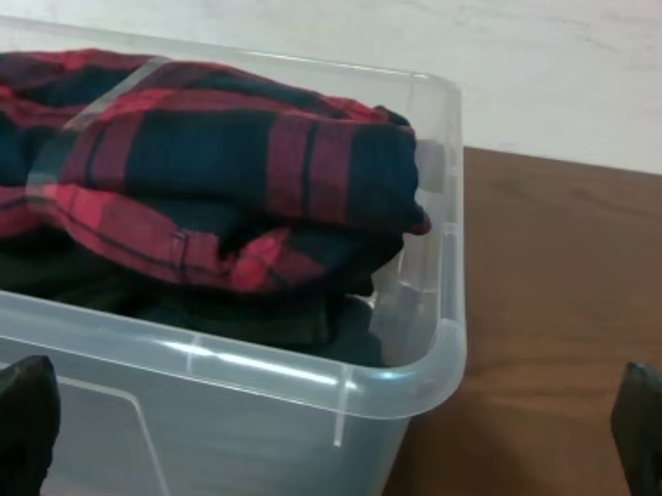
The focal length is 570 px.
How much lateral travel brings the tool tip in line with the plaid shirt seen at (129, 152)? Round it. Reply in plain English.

0.08 meters to the left or so.

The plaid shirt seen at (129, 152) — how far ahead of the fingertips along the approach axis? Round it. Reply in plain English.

Approximately 0.13 meters.

